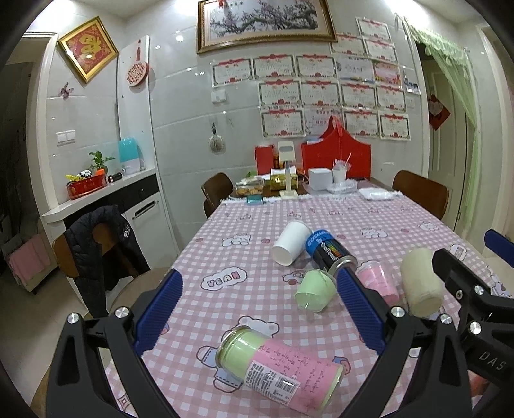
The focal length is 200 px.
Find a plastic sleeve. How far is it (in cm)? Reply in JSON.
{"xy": [279, 364], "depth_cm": 15.0}
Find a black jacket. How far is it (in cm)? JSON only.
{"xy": [96, 247], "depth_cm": 65.1}
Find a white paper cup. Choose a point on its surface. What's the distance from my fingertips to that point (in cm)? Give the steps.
Where the fingertips would meet: at (258, 266), depth ≈ 13.1 cm
White paper cup: at (291, 242), depth ≈ 39.7 cm
Ahead = object depth - fingertip depth = 39.7 - 13.1 = 26.6 cm
Right of the fingertips ≈ 6.7 cm
Down from the fingertips ≈ 2.0 cm
Straight-line distance = √(ahead² + right² + down²) = √(26.6² + 6.7² + 2.0²) = 27.5 cm
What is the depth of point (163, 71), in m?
1.06
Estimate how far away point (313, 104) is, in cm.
108.4
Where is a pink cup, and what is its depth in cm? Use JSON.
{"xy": [379, 283], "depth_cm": 24.5}
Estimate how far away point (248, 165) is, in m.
1.29
